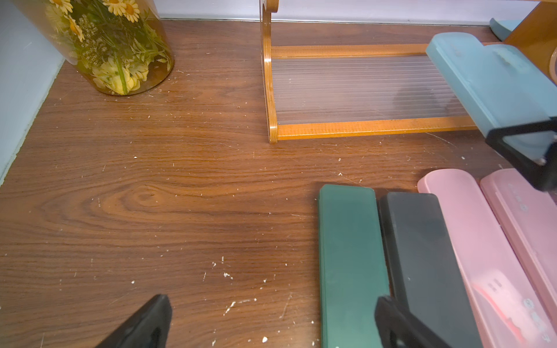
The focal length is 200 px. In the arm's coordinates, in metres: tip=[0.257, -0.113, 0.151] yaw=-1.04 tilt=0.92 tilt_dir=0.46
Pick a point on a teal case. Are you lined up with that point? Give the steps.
Teal case: pixel (352, 267)
Going straight down, the gripper lands at: (267, 294)
Offset right in the image ≈ 0.091 m
Offset up in the image ≈ 0.024 m
Image right, in the arm's axes = (cos(yaw), sin(yaw)) = (cos(-1.04), sin(-1.04)) = (0.506, -0.862)
Image up, in the arm's axes = (-sin(yaw), cos(yaw)) = (0.862, 0.506)
Move = offset right × image right + offset up × image up = 0.091 × (0.506, -0.862) + 0.024 × (0.862, 0.506) = (0.067, -0.066) m
New position = tip + move = (0.257, -0.113) + (0.067, -0.066) = (0.324, -0.179) m
Distance to move = √(0.067² + (-0.066)²) = 0.094 m
Lined up (within 0.02 m)? 0.094 ≥ 0.02, so no
